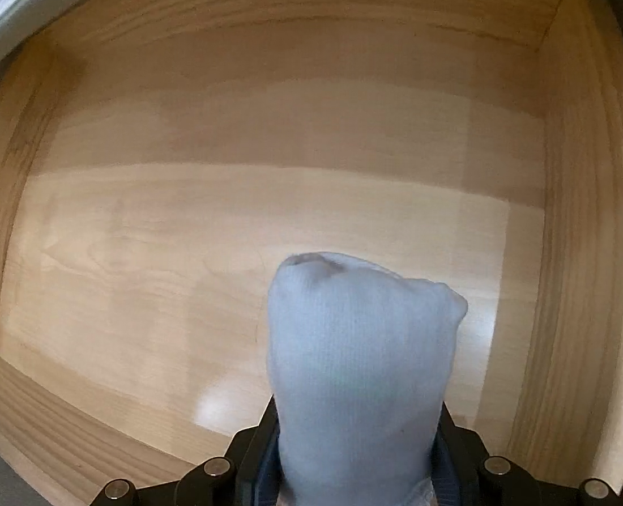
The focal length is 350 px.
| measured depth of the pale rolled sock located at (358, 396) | 3.1 in |
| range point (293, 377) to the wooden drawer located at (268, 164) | 4.6 in |
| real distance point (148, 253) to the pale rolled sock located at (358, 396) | 5.8 in |
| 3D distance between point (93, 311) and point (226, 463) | 6.2 in |
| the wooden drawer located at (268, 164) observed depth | 6.7 in |
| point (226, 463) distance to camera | 2.9 in |
